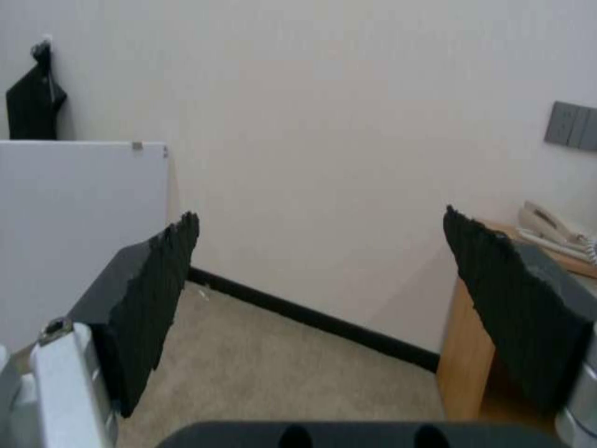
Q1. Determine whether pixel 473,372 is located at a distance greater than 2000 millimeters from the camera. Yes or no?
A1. no

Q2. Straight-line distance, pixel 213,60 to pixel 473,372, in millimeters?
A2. 1110 millimeters

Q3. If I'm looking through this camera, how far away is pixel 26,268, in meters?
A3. 0.747 meters

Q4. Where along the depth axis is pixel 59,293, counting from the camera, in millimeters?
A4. 845 millimeters

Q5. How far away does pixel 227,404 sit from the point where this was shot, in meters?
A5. 0.789 meters

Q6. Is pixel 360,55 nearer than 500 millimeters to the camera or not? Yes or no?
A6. no

